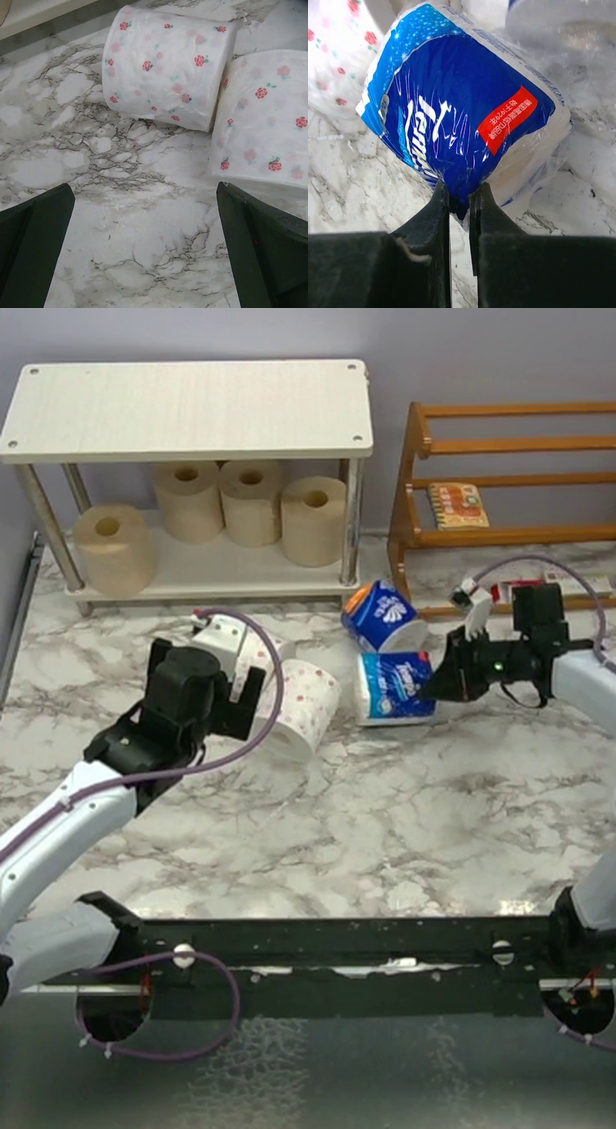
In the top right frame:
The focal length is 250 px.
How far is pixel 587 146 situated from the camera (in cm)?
19.1

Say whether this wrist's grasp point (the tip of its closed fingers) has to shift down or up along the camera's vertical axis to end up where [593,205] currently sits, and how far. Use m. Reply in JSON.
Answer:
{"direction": "down", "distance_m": 0.020}

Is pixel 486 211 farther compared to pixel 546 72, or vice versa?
pixel 546 72

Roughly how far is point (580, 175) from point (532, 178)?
53 mm

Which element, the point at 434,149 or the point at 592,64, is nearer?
the point at 434,149

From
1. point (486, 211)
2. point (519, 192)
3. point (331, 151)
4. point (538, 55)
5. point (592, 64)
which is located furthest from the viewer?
point (331, 151)

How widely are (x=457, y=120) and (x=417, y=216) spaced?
0.151 feet

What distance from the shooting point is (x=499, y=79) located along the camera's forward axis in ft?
0.379

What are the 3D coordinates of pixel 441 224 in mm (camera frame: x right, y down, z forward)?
(-7, 24, 86)

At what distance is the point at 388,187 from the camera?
30.1cm

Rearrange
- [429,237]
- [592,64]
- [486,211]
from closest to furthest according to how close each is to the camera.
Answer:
[429,237] → [486,211] → [592,64]

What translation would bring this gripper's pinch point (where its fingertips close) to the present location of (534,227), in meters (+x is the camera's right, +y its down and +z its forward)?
(0.059, 0.044, 0.062)

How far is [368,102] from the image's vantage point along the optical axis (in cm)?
14.2

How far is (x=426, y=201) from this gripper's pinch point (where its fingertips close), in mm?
133

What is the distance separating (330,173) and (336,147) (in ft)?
0.123

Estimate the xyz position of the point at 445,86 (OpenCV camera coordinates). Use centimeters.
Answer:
(-0.8, -3.2, 11.9)

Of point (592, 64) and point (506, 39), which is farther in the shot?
point (506, 39)

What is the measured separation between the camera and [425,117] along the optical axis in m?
0.123

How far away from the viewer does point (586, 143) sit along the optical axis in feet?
0.629

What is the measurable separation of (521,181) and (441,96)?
0.240ft

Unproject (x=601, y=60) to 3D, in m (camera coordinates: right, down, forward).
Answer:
(0.107, -0.072, 0.187)

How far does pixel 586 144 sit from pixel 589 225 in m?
0.063

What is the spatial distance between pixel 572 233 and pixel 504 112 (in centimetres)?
13.6

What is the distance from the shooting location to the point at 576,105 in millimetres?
197

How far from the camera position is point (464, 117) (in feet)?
0.371

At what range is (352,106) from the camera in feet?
0.824

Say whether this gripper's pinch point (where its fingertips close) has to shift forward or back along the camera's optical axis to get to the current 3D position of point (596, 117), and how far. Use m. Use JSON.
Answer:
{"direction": "forward", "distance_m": 0.039}
